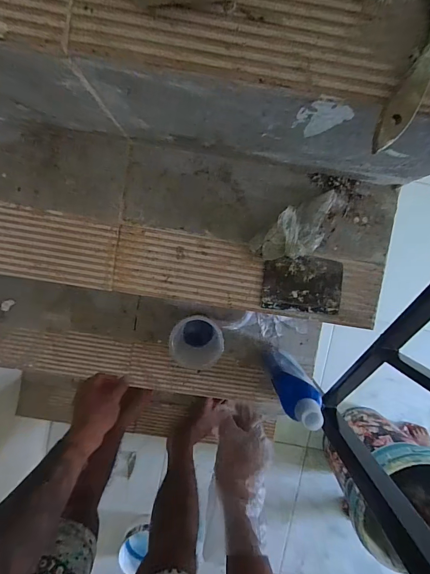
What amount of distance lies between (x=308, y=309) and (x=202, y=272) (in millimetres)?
168

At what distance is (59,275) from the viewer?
1.649ft

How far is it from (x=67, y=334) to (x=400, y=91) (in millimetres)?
695

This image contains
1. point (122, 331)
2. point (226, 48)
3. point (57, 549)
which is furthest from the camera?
point (122, 331)

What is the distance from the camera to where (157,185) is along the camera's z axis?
48.9cm

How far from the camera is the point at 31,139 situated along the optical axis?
0.480 meters

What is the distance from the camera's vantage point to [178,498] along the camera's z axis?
801 mm

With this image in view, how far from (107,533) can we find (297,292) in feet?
3.855

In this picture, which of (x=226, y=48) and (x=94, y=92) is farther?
(x=94, y=92)

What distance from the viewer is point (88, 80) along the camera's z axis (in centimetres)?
30.8

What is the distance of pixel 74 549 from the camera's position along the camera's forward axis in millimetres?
496

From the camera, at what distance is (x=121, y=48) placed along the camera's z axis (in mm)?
260

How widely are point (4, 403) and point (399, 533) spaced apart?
0.914 m

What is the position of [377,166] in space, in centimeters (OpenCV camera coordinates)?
(20.5, -15.1, 41.7)

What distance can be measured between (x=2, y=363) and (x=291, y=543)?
1.206m

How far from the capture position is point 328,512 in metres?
1.172

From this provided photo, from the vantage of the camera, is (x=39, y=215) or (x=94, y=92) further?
(x=39, y=215)

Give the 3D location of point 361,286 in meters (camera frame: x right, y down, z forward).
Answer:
(0.221, -0.001, 0.501)

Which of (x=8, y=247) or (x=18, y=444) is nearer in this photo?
(x=8, y=247)

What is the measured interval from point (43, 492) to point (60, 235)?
0.321m

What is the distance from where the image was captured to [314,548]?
4.018ft

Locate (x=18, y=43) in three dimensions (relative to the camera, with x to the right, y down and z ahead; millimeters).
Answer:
(-155, -192, 269)

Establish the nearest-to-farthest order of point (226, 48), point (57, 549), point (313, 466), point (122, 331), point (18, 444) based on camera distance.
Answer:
point (226, 48) → point (57, 549) → point (122, 331) → point (18, 444) → point (313, 466)
